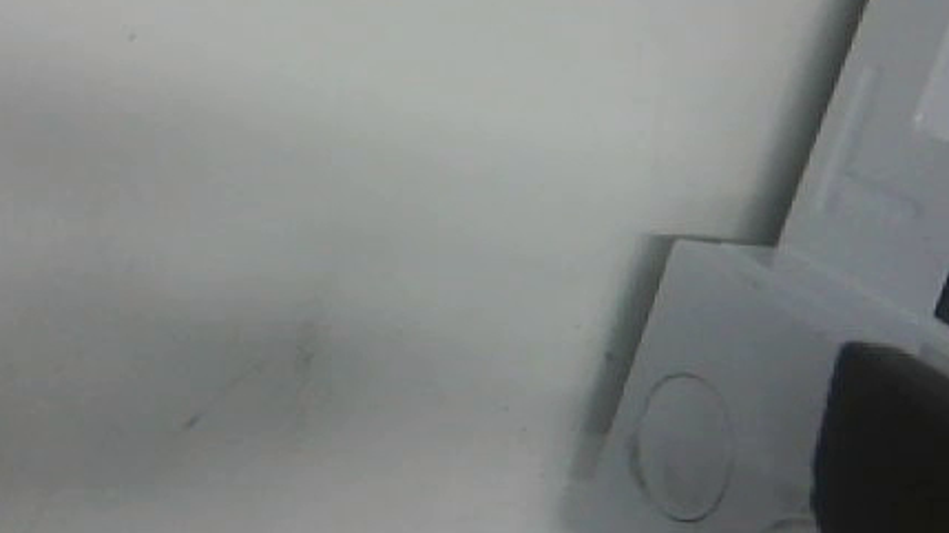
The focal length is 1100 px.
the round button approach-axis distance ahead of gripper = 13.3 cm.
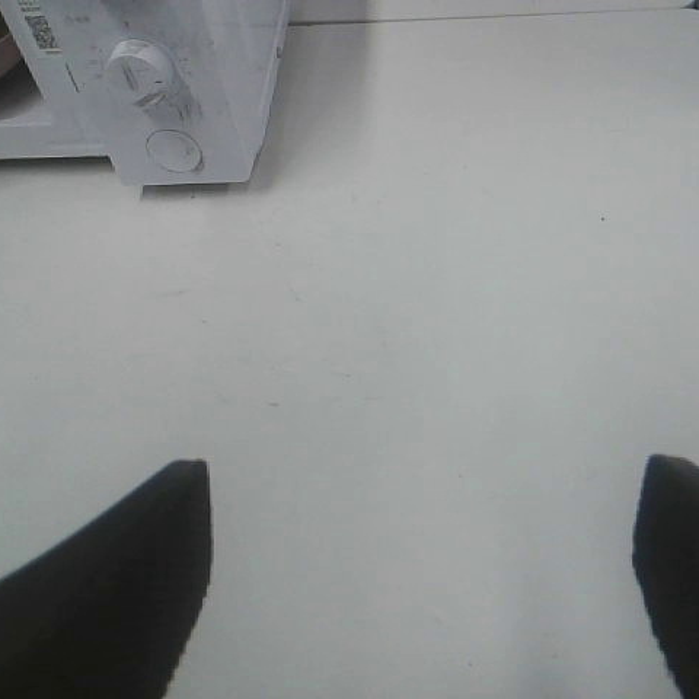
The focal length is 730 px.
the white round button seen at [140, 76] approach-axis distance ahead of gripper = 36.0 cm.
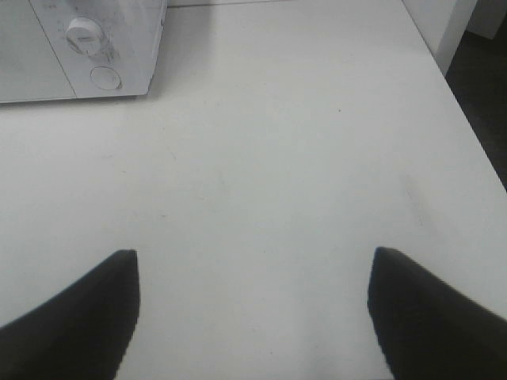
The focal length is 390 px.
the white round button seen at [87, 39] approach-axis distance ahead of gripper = 35.9 cm.
